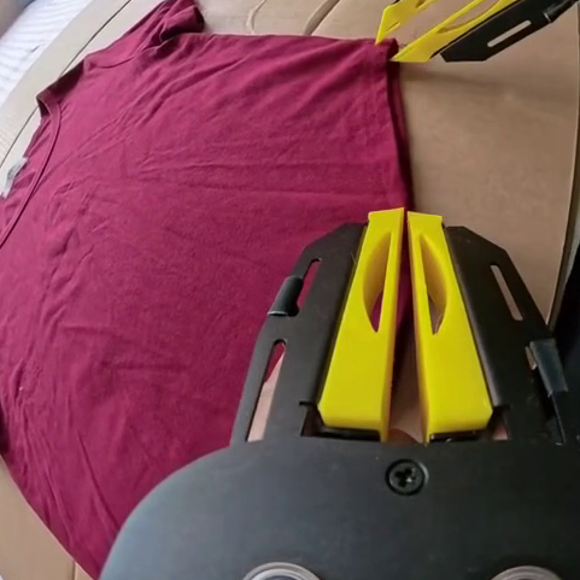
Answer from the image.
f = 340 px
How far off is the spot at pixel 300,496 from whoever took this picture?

Maybe 5.5 centimetres.

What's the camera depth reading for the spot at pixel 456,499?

I'd estimate 4.7 centimetres.

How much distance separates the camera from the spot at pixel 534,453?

4.7 centimetres.

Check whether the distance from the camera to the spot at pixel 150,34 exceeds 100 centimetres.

no

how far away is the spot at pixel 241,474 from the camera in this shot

The spot at pixel 241,474 sits about 5.9 centimetres away.

